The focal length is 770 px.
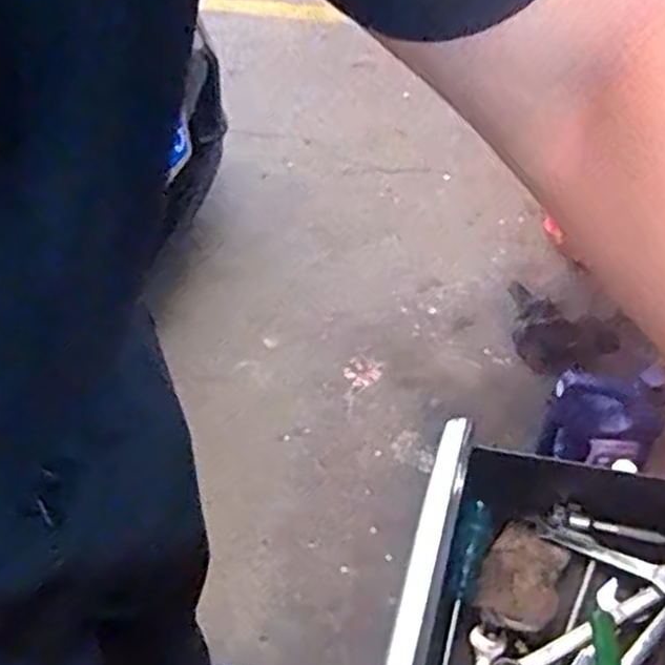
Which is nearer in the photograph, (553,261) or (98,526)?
(98,526)

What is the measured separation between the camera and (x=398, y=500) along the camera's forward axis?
65.94 inches

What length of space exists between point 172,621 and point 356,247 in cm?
147.1

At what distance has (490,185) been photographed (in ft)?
8.617

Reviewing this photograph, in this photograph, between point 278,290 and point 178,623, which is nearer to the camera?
point 178,623

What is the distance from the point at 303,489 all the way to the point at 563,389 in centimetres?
61.8

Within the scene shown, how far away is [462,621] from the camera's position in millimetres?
636

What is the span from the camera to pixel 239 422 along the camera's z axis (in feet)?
6.194

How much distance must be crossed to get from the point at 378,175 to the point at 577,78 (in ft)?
8.083

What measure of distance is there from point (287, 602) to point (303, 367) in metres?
0.700

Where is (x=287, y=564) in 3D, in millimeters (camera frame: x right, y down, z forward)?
(-94, 484, 1567)

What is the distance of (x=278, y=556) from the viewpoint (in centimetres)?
158.4

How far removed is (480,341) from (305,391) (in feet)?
1.645

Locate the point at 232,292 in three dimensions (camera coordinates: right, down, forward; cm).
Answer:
(-29.2, -11.1, 231.1)

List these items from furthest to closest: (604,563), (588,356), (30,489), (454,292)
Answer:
(454,292) → (588,356) → (604,563) → (30,489)

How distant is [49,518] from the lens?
1.950 ft

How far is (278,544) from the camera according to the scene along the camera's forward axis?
1603mm

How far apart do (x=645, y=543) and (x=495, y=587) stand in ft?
0.511

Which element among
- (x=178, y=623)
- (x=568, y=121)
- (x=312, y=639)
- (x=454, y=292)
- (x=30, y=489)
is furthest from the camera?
(x=454, y=292)

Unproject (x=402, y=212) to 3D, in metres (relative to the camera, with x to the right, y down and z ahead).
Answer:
(0.232, -0.384, 2.581)

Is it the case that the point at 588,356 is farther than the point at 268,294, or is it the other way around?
the point at 268,294

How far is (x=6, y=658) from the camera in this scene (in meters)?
0.586

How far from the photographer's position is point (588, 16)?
0.946ft
